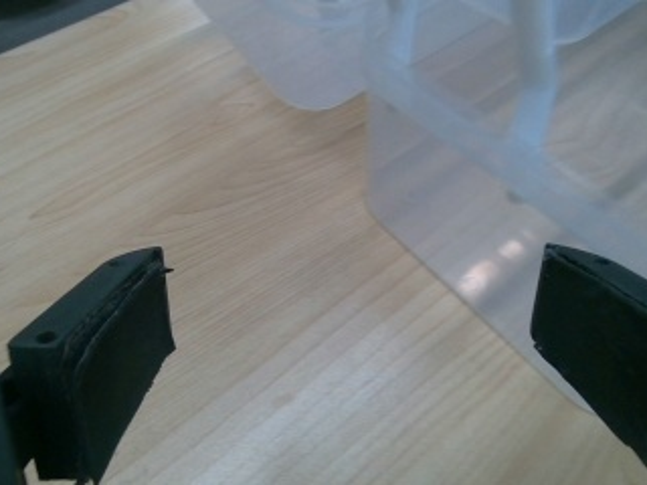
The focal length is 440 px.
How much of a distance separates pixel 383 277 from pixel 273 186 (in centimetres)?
8.5

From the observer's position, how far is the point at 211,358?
0.20m

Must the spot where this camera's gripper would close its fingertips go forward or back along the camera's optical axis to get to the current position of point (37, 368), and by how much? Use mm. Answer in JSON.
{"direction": "back", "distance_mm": 55}

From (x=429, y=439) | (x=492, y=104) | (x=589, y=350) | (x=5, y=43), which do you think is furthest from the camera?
(x=5, y=43)

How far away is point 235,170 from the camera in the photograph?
0.867 ft

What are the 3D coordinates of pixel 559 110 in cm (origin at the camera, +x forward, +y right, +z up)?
(28.5, 15.0, 8.5)

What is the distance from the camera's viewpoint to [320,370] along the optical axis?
0.651 feet

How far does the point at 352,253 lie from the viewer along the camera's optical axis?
0.760 ft

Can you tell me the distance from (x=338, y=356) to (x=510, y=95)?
0.21m

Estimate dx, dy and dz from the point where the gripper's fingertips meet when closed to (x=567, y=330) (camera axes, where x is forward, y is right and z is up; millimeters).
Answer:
(-24, 43, -11)

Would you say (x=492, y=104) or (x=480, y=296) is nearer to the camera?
(x=480, y=296)

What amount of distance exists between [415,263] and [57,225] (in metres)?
0.20

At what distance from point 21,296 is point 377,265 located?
7.36 inches

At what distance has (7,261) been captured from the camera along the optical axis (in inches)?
9.15

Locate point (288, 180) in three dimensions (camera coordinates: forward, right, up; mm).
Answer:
(259, -21, 37)

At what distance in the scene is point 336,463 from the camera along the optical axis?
178 mm

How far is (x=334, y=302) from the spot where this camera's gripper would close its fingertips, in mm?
106

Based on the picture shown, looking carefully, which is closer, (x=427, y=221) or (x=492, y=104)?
(x=427, y=221)

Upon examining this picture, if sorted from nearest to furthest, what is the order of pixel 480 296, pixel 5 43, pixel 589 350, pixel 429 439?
pixel 589 350 < pixel 429 439 < pixel 480 296 < pixel 5 43

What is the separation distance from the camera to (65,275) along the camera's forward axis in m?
0.23

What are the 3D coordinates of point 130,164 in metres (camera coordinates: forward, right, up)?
(0.270, -0.122, 0.049)

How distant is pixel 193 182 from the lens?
0.26m

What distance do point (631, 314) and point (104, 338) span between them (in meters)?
0.09

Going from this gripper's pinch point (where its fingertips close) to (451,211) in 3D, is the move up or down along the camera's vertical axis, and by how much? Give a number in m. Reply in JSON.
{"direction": "up", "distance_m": 0.024}

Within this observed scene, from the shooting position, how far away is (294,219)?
244 mm

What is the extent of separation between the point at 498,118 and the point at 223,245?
190 mm

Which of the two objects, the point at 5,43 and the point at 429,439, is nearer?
the point at 429,439
